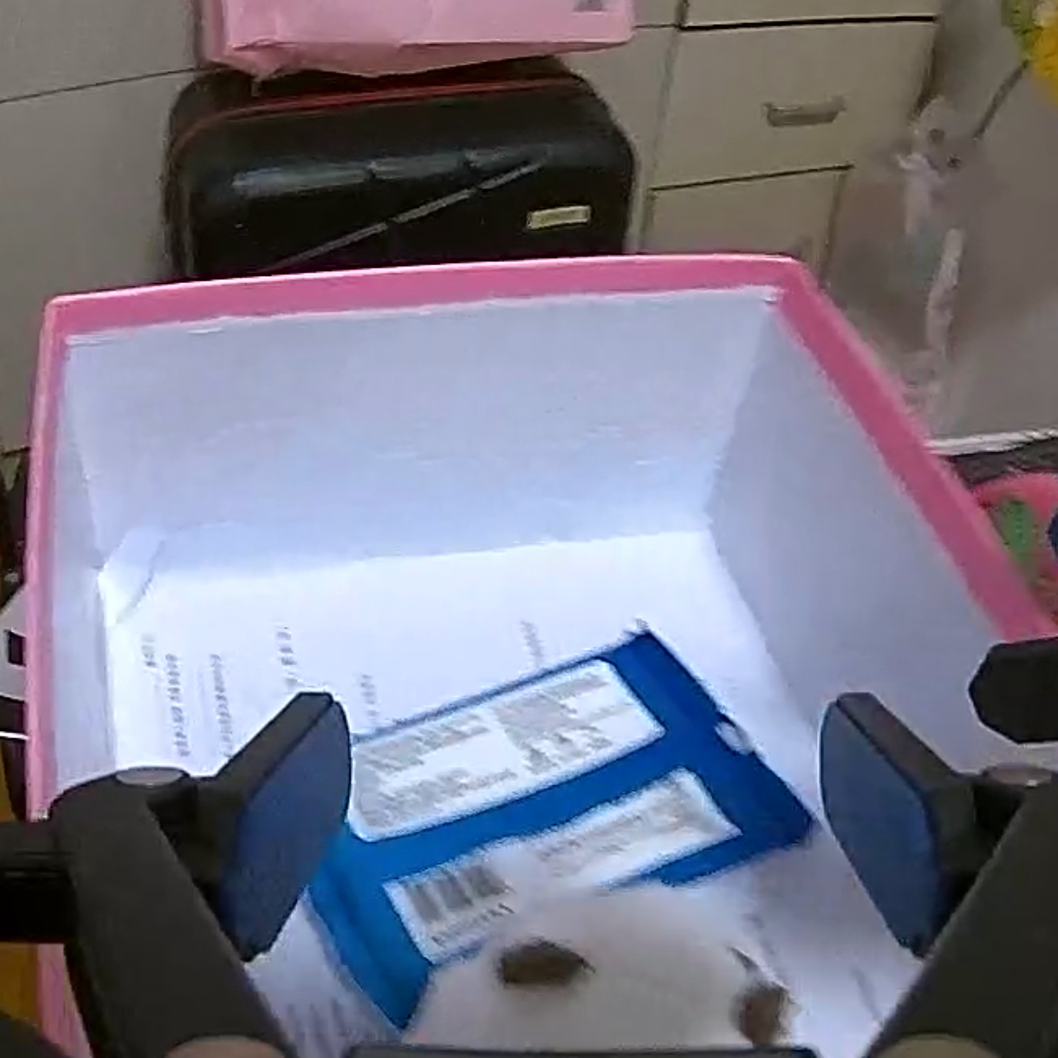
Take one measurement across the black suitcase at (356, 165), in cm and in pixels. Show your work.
Physical size ≈ 35.4 cm
Edges: (164, 177), (631, 149)
Size in pixels = √((631 − 164)² + (177 − 149)²) = 468 px
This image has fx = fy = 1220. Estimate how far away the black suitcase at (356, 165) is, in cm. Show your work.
Distance = focal length × physical size / size in pixels = 1220 × 35.4 / 468 = 92.3 cm
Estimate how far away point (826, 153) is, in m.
1.32
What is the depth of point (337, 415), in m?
0.33
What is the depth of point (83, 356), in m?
0.29
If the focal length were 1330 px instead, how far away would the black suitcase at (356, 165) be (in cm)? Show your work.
Distance = focal length × physical size / size in pixels = 1330 × 35.4 / 468 = 100.6 cm
